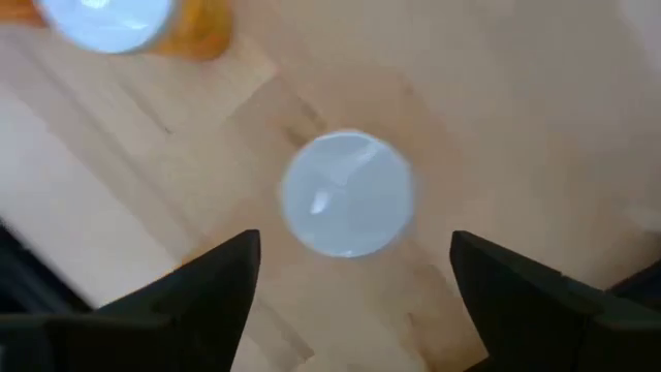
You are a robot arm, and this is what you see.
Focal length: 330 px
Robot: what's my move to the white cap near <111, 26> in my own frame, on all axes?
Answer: To get to the white cap near <111, 26>: 0.078 metres left, 0.066 metres up and 0.016 metres forward.
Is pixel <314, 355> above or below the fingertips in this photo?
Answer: In the photo, pixel <314, 355> is below the fingertips.
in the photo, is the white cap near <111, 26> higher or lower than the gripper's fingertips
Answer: The white cap near <111, 26> is higher in the photo.
